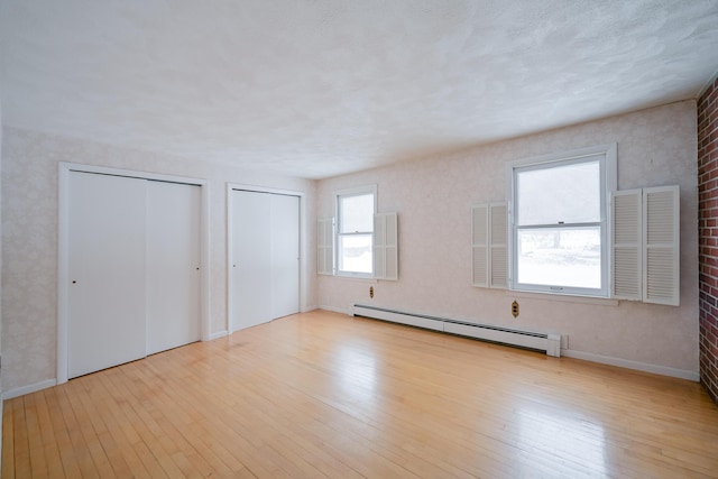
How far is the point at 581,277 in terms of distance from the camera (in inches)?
133

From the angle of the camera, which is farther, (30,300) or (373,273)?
(373,273)

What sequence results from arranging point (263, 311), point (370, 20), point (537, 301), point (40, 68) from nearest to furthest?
1. point (370, 20)
2. point (40, 68)
3. point (537, 301)
4. point (263, 311)

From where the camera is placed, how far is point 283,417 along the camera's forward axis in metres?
2.39

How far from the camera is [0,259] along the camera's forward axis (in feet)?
9.19

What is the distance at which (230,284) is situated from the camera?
15.1 ft

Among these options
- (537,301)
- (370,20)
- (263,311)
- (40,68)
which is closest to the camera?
(370,20)

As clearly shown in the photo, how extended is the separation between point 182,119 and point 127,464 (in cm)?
279

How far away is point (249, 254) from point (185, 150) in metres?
1.78

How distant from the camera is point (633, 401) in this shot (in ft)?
8.25

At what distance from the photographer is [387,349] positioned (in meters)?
3.81

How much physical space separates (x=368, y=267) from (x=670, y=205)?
3.84m

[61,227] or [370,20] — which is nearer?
[370,20]

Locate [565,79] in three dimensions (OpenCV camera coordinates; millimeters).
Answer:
(1599, -1239, 2336)

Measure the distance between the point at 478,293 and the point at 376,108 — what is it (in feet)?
8.93

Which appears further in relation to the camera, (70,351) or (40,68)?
(70,351)

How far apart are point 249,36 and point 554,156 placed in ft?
11.0

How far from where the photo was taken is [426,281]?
4.56 meters

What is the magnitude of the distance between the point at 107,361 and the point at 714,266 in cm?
596

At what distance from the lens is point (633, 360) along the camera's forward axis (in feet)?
10.0

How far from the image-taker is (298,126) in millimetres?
3176

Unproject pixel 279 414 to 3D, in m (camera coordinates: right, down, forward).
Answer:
(-0.64, 1.41, 2.44)

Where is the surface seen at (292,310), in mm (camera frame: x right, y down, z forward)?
(-1243, 1316, 5633)
